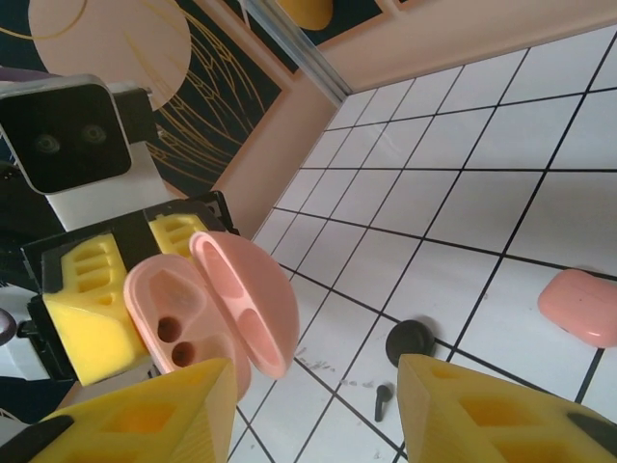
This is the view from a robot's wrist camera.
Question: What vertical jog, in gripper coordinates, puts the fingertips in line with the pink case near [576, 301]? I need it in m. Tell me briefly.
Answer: Move the gripper 0.092 m down.

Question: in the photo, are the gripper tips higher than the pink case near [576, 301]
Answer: No.

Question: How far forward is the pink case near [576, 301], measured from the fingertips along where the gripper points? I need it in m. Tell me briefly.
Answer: It's 0.156 m.

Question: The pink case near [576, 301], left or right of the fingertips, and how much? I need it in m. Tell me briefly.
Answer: Looks like 0.192 m right.

